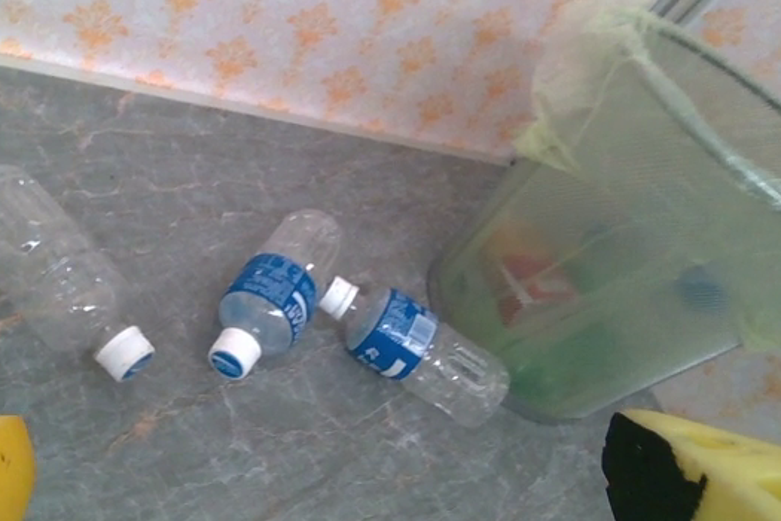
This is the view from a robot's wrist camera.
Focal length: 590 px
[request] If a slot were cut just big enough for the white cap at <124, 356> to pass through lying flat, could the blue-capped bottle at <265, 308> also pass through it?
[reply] no
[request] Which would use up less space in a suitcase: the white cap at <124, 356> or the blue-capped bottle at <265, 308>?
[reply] the white cap
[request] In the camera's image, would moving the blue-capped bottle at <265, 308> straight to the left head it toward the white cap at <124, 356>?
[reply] yes
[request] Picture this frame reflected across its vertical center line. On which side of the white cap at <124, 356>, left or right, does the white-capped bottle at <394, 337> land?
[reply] left
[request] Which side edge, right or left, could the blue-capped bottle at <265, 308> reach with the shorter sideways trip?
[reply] left
